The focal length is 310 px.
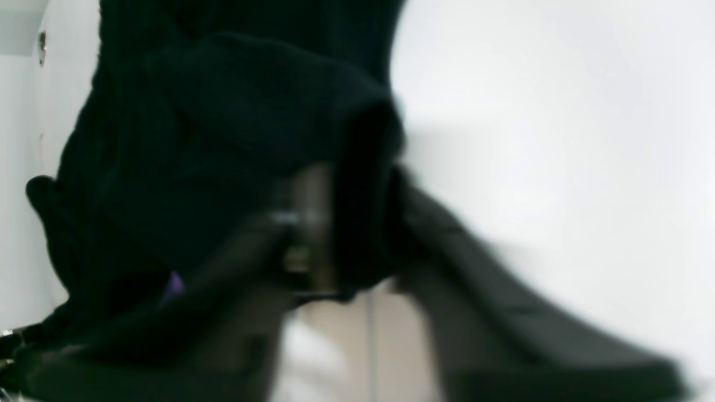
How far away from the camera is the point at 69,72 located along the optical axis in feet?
1.358

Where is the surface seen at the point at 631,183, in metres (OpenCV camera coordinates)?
(0.072, -0.005, 0.081)

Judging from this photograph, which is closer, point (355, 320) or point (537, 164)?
point (537, 164)

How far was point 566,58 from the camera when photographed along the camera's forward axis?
0.088m

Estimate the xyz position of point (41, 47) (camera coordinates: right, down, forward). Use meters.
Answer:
(-0.545, -0.266, 0.522)

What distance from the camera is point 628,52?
0.080m

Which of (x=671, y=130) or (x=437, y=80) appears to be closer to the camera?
(x=671, y=130)

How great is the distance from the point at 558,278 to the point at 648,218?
27 mm

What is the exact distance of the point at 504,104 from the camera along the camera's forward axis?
0.321 feet

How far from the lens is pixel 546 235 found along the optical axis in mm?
93

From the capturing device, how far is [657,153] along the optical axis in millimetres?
78

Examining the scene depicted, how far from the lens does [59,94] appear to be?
45.5 cm

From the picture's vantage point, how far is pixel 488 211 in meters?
0.103

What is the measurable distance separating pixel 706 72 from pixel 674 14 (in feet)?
0.054

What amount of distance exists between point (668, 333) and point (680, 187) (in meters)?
0.038

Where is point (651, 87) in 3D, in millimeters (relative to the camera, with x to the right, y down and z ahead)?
(75, -29, 78)

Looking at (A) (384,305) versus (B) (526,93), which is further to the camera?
(A) (384,305)

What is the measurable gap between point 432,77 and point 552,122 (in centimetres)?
4.2

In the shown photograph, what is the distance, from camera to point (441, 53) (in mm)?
109

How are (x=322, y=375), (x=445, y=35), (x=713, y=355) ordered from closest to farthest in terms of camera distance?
(x=713, y=355)
(x=445, y=35)
(x=322, y=375)

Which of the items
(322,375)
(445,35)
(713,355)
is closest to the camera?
(713,355)
